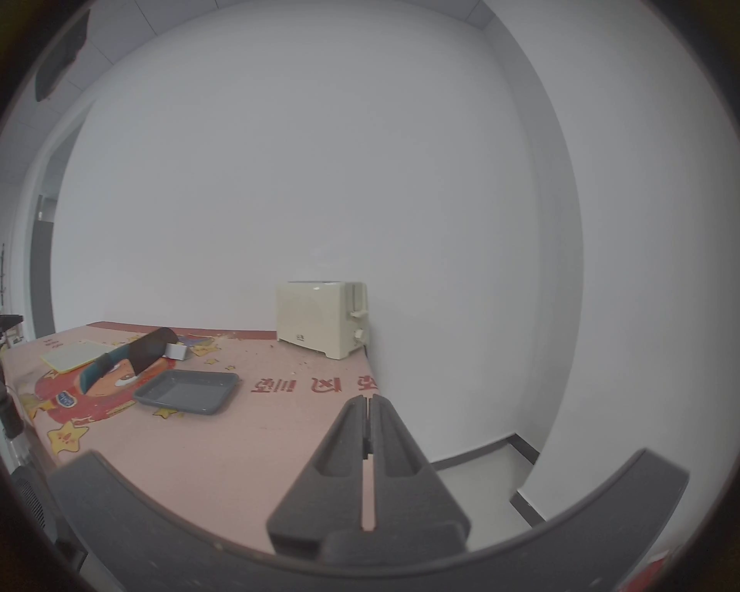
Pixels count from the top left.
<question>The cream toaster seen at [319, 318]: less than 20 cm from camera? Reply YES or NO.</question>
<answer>NO</answer>
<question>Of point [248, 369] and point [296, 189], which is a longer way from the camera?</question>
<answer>point [296, 189]</answer>
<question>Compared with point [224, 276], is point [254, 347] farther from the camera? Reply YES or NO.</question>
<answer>NO</answer>
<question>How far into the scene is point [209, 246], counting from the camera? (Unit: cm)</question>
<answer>approx. 54.6 cm</answer>
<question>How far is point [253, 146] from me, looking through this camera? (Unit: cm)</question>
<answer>approx. 53.1 cm</answer>
